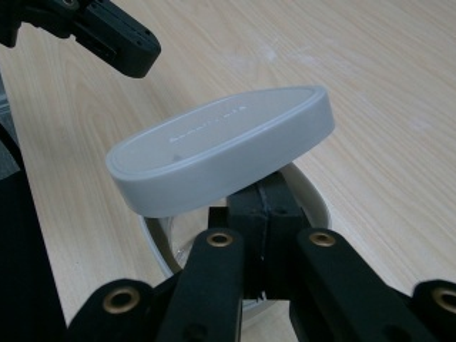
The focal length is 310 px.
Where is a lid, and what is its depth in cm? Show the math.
Pixel: (203, 154)
Endpoints: (121, 193), (327, 97)
Apparent size = sqrt((327 - 121)**2 + (193 - 97)**2) = 227 px
Physical size ~ 7.0 cm
Distance = focal length * physical size / apparent size = 310 * 7.0 / 227 = 9.6 cm
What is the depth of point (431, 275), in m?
0.22
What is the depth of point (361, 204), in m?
0.25
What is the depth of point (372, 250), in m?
0.23
